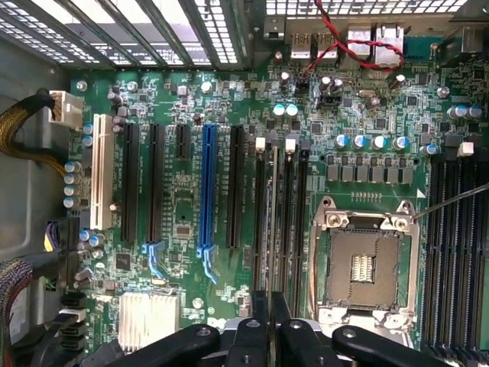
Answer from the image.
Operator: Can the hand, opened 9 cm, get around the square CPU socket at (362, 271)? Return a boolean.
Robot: true
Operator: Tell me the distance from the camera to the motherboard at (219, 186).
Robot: 22.9 cm
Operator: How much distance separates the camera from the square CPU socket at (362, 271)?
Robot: 21.9 cm
